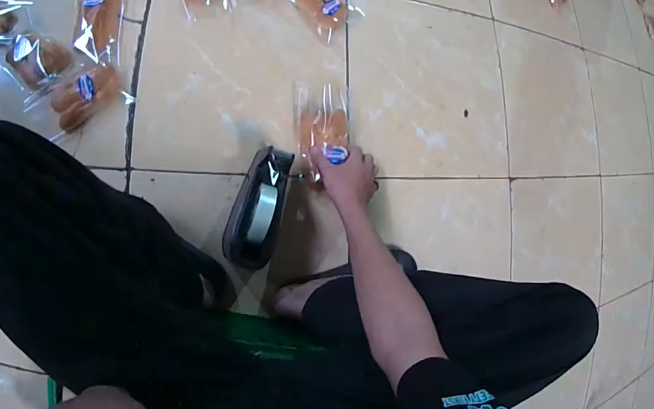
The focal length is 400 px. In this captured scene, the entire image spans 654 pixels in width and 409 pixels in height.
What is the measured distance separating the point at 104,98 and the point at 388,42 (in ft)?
1.872

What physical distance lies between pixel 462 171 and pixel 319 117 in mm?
342

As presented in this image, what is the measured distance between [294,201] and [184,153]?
0.706 ft

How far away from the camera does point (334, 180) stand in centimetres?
64.9

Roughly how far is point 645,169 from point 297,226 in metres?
1.228

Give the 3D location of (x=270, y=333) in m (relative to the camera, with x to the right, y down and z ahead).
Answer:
(-0.095, 0.220, 0.636)

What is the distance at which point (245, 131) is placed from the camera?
687mm

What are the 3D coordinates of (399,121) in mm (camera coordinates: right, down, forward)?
(147, -165, 773)

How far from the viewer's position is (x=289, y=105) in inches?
28.01

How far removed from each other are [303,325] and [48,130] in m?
0.546

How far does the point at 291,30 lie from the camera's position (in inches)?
27.59

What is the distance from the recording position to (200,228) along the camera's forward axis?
2.162 ft

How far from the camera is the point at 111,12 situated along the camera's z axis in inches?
22.71

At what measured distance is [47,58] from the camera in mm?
549

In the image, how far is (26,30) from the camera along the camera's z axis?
0.534 m

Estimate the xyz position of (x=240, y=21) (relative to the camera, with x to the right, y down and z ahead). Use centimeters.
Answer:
(-16.6, -33.7, 66.9)

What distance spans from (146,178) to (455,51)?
70.6 cm

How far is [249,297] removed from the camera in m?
0.689
